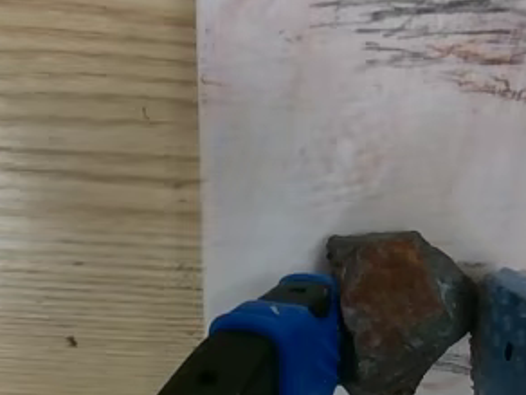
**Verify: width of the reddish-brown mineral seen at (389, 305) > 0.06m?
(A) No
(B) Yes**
(A)

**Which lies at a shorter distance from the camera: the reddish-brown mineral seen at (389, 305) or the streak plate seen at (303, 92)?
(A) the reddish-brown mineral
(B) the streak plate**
(B)

